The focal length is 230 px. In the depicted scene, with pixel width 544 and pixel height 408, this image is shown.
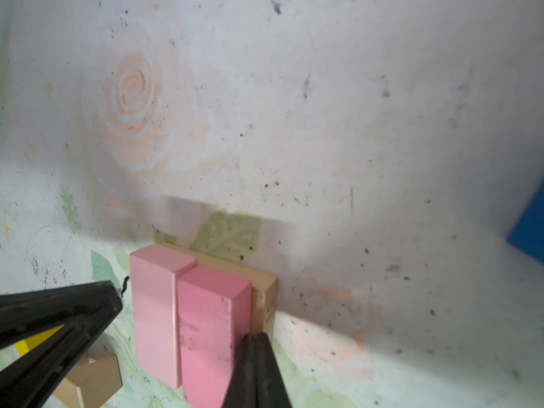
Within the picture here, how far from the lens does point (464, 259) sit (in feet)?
0.258

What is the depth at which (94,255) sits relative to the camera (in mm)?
164

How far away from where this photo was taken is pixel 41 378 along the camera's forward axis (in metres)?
0.085

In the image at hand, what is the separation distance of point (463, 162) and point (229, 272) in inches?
3.66

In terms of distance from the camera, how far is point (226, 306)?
0.082 metres

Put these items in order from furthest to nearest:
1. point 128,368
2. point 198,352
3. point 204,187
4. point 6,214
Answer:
point 6,214 > point 128,368 > point 204,187 > point 198,352

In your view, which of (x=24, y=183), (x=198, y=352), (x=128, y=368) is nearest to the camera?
(x=198, y=352)

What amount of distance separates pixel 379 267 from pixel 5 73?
296 mm

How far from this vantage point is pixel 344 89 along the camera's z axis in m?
0.085

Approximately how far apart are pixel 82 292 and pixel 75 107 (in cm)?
12.1

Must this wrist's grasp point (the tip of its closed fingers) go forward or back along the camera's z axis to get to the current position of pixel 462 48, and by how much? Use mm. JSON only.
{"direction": "back", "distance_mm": 19}

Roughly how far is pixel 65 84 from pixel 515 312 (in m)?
0.249

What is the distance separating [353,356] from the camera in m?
0.098

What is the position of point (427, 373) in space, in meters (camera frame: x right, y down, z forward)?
(0.058, 0.060, 0.087)

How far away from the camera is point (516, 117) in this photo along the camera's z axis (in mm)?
70

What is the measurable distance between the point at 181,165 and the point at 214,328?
0.077 m

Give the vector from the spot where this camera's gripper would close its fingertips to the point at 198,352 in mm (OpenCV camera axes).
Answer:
(-23, 4, 1)

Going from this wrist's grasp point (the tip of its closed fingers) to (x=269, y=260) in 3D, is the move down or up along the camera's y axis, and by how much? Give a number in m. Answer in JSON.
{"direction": "up", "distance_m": 0.030}

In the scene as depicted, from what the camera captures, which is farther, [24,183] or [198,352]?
[24,183]

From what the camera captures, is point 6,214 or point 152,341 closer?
point 152,341

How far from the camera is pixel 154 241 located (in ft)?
0.443

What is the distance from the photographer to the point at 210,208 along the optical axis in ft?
0.377

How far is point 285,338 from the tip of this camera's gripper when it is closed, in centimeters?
2.4

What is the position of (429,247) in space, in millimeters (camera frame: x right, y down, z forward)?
(53, 14, 82)

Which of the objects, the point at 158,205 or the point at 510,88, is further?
the point at 158,205

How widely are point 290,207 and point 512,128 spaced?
69mm

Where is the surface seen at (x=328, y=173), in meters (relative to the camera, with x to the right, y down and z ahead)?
(0.021, -0.011, 0.091)
